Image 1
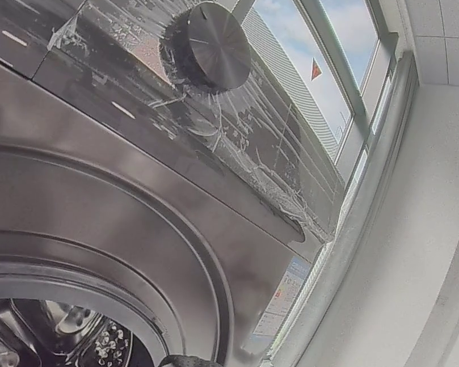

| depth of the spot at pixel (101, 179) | 16.4 cm |
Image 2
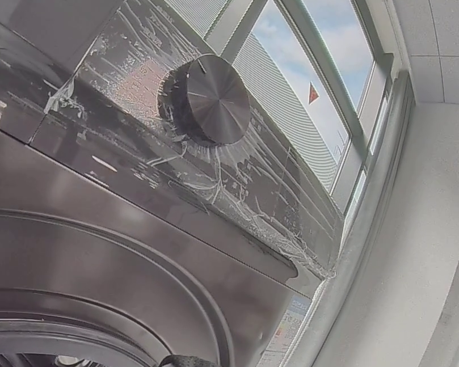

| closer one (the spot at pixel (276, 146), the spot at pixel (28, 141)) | the spot at pixel (28, 141) |
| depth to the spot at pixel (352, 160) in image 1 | 222.6 cm |
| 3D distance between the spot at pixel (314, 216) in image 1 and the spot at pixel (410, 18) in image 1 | 258.1 cm |
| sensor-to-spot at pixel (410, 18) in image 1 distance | 205.0 cm |
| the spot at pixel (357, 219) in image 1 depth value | 211.9 cm |
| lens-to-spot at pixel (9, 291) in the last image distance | 12.9 cm |
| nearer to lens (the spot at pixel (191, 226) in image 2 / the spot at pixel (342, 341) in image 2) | the spot at pixel (191, 226) in image 2 |
